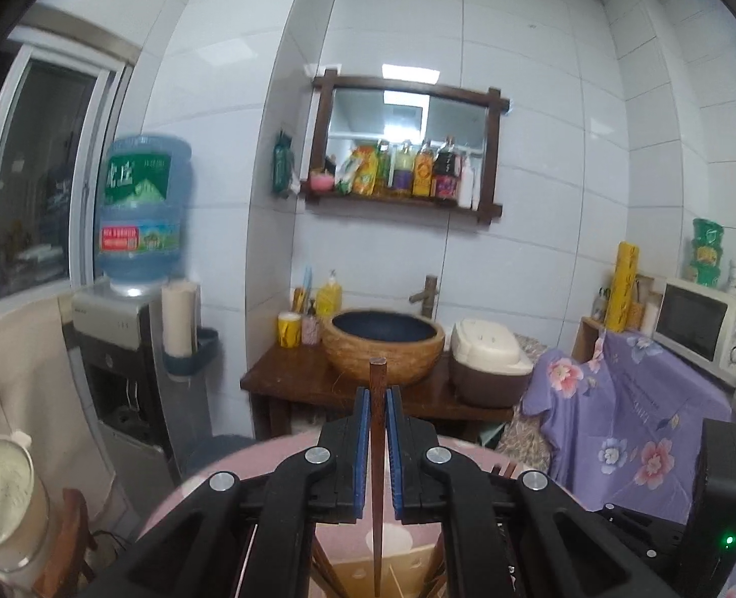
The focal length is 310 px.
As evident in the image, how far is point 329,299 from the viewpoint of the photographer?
1.16 meters

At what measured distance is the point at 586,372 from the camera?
0.80m

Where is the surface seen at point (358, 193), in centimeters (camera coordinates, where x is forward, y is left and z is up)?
(105.6, 3.5, 37.4)

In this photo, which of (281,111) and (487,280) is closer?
(281,111)

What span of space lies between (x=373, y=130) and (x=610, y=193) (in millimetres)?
1095

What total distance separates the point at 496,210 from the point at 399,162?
40.1cm

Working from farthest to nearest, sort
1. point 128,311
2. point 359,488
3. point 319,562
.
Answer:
1. point 128,311
2. point 319,562
3. point 359,488

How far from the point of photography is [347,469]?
74 mm

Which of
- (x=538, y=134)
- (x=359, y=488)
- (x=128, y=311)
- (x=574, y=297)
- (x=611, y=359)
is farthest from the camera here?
(x=574, y=297)

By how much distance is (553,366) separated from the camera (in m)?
0.80

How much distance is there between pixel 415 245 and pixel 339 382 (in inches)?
23.48

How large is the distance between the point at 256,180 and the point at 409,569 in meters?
0.90

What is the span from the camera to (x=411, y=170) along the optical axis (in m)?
1.03

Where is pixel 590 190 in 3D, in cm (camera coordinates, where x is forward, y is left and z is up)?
(104.2, -96.9, 49.5)

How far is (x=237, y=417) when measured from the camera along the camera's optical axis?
36.46 inches

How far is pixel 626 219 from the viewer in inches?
41.11

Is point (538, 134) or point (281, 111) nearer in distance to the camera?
point (281, 111)

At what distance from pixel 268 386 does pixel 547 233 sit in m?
1.18

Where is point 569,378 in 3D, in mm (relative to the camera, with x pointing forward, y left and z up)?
(752, -594, -226)

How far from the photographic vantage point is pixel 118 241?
1.867 feet

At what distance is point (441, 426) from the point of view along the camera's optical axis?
2.797ft

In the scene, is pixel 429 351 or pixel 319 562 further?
pixel 429 351

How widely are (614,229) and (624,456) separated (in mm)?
983
